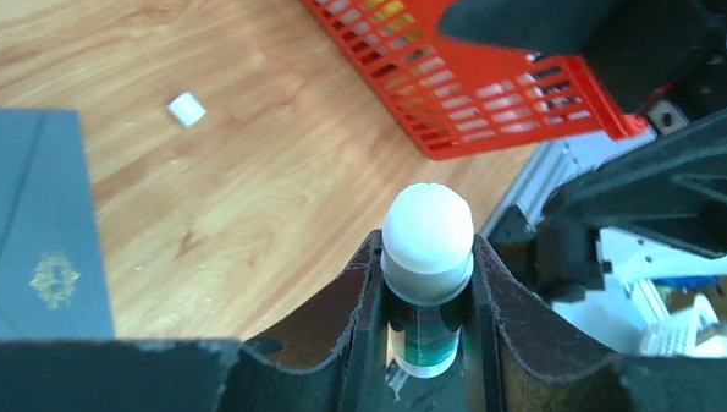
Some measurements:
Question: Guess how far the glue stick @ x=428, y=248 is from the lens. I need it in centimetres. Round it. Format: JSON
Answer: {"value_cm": 9}

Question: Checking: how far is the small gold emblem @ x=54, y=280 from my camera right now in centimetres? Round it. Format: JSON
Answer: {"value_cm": 35}

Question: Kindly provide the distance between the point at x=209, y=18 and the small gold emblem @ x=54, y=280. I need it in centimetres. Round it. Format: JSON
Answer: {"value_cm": 24}

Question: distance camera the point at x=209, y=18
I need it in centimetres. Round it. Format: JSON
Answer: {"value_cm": 46}

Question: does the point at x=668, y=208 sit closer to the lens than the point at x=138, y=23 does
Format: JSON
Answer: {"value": true}

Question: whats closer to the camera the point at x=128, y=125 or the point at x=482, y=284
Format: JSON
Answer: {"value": "point at x=482, y=284"}

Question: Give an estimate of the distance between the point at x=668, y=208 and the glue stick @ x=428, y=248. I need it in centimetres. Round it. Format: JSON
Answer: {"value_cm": 10}

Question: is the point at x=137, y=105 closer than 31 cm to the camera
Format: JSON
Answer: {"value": false}

